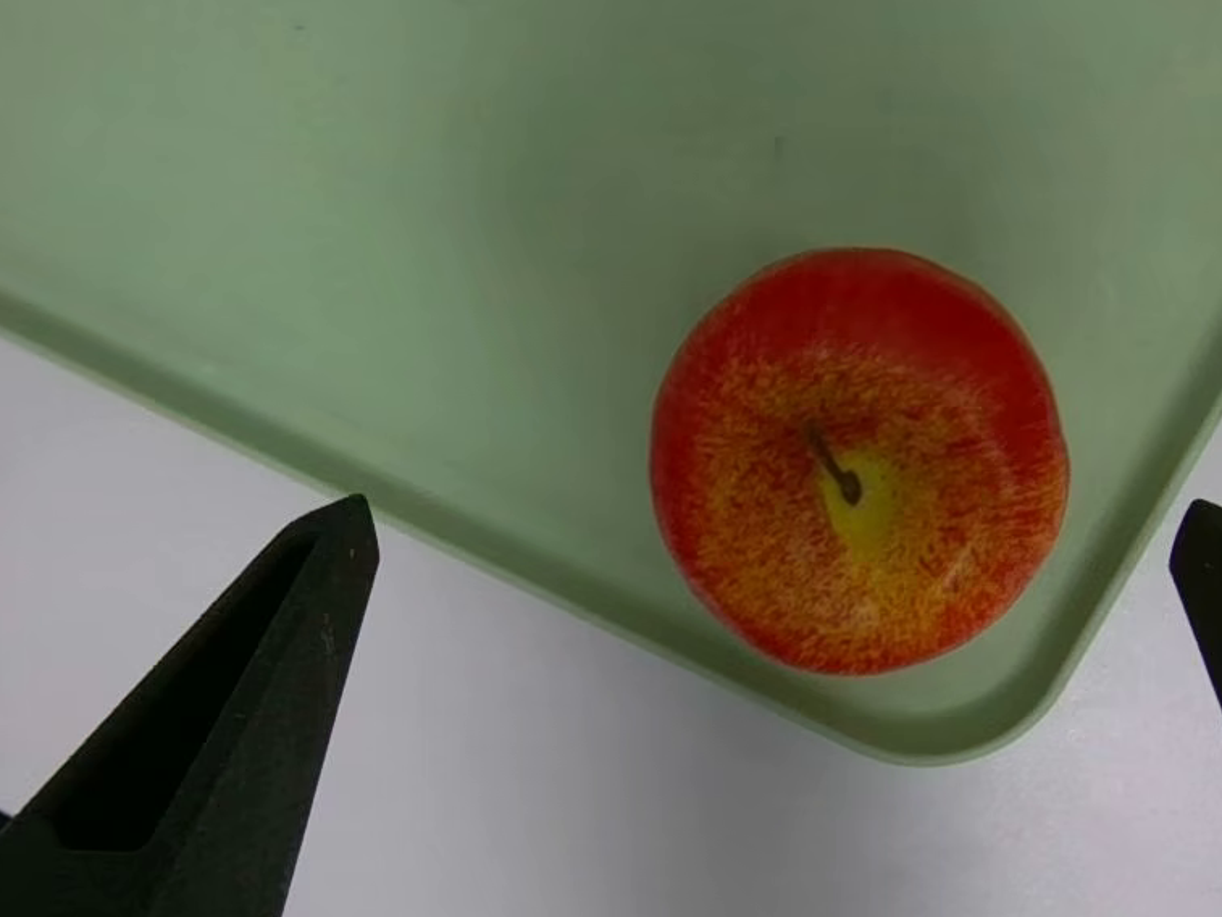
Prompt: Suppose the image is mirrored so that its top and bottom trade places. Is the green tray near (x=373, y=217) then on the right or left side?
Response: left

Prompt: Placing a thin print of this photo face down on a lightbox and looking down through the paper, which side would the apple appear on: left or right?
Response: left

